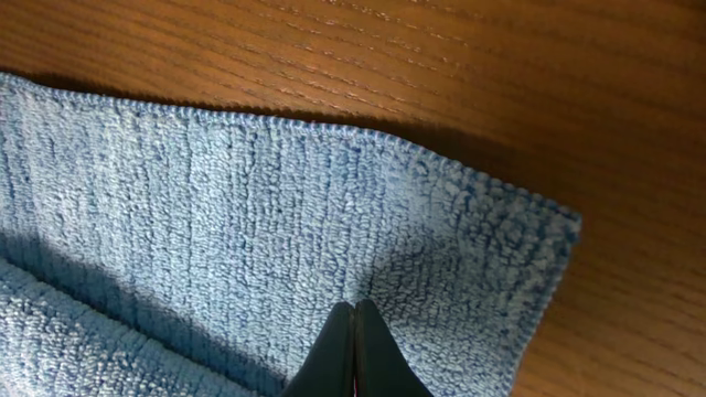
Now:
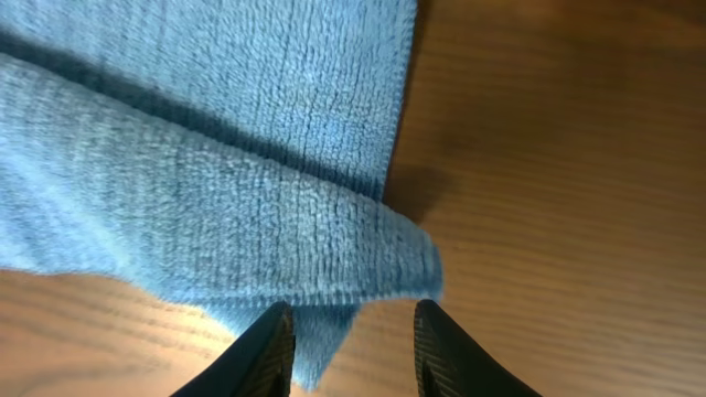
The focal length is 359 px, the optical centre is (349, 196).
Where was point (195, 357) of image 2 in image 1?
out of view
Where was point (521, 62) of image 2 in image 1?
out of view
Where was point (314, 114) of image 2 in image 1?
out of view
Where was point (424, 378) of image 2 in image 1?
on the gripper
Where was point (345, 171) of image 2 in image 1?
out of view
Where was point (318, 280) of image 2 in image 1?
out of view
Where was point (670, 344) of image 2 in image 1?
out of view
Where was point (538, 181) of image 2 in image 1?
out of view
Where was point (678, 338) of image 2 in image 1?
out of view
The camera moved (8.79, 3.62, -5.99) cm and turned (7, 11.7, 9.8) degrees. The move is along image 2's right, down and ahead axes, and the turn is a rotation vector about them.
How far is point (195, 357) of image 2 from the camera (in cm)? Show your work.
Match in image 1: out of view, so can't triangulate
Depth ~ 17.0 cm
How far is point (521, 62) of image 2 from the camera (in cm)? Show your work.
Match in image 1: out of view, so can't triangulate
Depth ~ 14.4 cm
